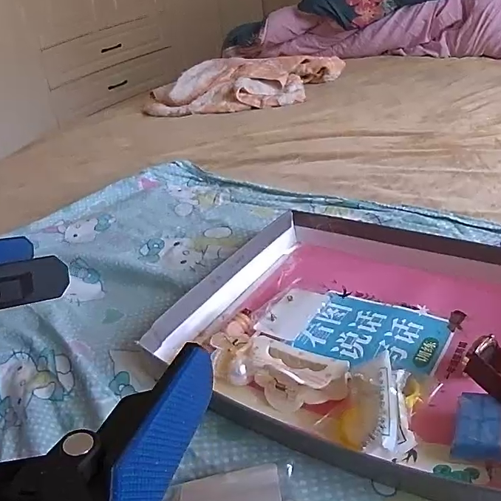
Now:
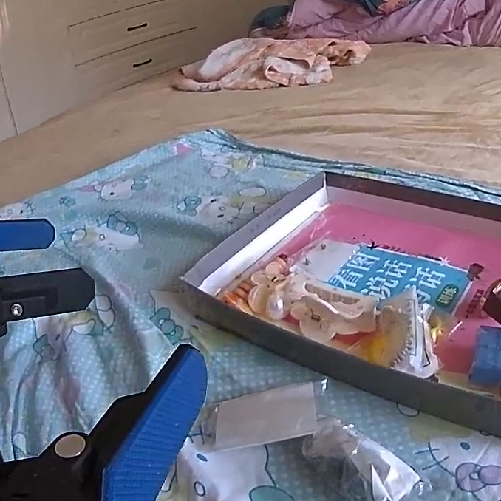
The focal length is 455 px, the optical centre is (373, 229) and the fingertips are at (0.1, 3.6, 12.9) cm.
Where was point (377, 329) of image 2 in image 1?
[349, 396]
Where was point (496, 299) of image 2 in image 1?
[480, 361]
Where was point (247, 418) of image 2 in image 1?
out of view
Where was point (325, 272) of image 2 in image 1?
[292, 329]
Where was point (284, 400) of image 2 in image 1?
[249, 485]
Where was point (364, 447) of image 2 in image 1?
out of view
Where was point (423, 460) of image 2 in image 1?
out of view
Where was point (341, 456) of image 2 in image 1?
out of view
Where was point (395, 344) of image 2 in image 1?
[367, 421]
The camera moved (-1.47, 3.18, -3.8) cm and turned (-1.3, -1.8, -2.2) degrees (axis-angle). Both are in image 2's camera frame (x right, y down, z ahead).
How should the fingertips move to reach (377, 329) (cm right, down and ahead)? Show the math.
Same point in image 1: (349, 396)
Lens distortion: too large to triangulate
Depth ~ 32.3 cm
Right of the camera = (x - centre x) * depth / focal length = (377 - 373) * 32.3 / 455 = 0.3 cm
Down from the camera = (y - centre y) * depth / focal length = (329 - 229) * 32.3 / 455 = 7.1 cm
From the fingertips = (right, down, depth) - fingertips = (0.3, 7.1, 32.3) - (0.1, 3.6, 12.9) = (0.2, 3.5, 19.4) cm
Between the fingers? no
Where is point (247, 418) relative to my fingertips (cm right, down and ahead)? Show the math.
Same point in image 1: out of view, so can't triangulate
Depth ~ 26.3 cm
Right of the camera ~ -8.0 cm
Down from the camera ~ 12.0 cm
From the fingertips = (right, down, depth) - fingertips = (-8.0, 12.0, 26.3) - (0.1, 3.6, 12.9) = (-8.1, 8.4, 13.4) cm
Between the fingers? no
